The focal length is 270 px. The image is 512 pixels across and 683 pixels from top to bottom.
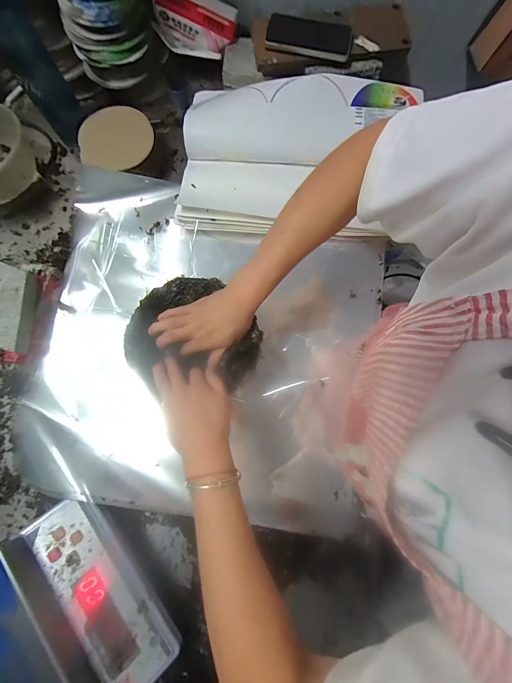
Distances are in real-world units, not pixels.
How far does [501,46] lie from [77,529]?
3.719 feet

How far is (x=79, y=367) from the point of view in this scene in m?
0.513

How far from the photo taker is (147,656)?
14.84 inches

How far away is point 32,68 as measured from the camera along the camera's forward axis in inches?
19.07

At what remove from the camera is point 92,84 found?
1.992ft

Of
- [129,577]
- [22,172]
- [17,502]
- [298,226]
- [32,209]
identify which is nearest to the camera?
[298,226]

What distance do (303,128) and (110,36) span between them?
0.399 m

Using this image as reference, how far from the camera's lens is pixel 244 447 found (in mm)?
505

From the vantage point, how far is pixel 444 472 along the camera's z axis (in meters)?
0.203

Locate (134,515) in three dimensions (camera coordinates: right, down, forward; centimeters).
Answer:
(-20.3, 29.1, 45.0)

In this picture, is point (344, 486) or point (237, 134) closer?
point (344, 486)

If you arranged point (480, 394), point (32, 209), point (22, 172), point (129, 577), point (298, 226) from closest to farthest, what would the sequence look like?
point (480, 394) < point (298, 226) < point (129, 577) < point (22, 172) < point (32, 209)

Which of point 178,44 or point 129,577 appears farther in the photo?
point 178,44

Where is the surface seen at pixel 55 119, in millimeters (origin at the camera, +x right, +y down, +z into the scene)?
(-408, -452, 549)

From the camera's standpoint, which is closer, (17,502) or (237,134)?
(17,502)

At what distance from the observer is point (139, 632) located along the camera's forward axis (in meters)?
0.385

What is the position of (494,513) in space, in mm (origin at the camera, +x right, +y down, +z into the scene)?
(151, 109, 170)

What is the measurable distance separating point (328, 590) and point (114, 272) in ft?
2.245

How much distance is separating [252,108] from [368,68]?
23.8cm

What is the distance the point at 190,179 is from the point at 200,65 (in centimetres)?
28.7

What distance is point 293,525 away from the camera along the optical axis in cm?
45.2

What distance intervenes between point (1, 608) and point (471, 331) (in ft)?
2.035

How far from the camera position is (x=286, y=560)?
1.478 ft
